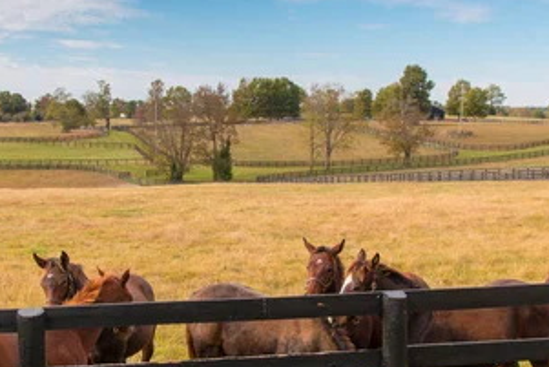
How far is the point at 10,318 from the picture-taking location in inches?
163

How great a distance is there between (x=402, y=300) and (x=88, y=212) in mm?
27562

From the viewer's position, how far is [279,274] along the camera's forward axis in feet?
53.3

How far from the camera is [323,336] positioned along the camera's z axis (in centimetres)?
558

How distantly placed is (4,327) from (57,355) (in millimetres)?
1219

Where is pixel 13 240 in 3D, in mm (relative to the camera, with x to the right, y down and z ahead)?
(-8894, 1915, 22088)

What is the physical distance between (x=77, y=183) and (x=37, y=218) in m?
39.6

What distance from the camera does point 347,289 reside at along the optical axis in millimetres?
6313

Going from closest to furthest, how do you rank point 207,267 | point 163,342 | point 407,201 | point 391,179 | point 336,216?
point 163,342, point 207,267, point 336,216, point 407,201, point 391,179

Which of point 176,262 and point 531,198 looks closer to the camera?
point 176,262

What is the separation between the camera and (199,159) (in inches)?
2921

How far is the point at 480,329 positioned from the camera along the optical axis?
22.4ft

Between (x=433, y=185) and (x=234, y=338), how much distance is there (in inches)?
1762

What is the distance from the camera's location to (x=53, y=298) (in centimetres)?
709

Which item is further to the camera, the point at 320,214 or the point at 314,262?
the point at 320,214

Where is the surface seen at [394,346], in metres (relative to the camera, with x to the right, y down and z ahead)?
(0.84, 1.15, 4.81)

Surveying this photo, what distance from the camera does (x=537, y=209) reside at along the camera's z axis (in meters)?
30.1

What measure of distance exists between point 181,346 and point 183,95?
69.0 meters

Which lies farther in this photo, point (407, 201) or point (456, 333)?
point (407, 201)

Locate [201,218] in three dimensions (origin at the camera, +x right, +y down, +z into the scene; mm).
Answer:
(-3093, 1471, 28252)

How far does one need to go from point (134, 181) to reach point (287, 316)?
211 ft

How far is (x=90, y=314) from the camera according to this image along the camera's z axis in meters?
4.32

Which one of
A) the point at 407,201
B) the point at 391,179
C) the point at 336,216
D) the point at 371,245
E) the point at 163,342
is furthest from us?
the point at 391,179
